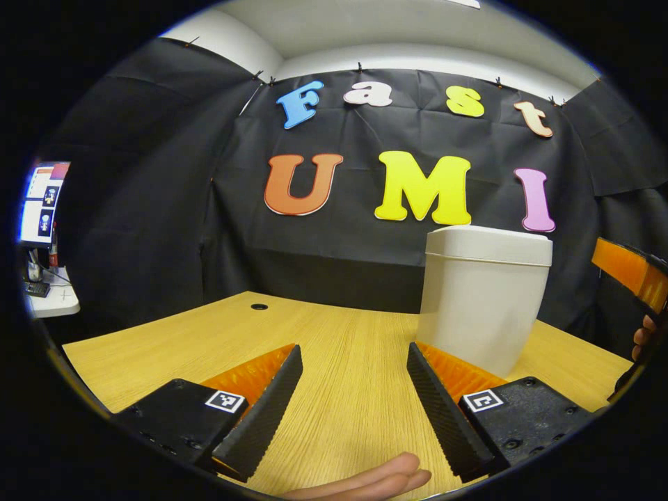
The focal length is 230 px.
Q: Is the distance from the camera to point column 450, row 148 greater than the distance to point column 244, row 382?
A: yep
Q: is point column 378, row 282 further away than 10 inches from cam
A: yep
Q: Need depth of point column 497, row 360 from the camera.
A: 9.3 inches
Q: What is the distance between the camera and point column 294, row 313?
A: 24.2 inches
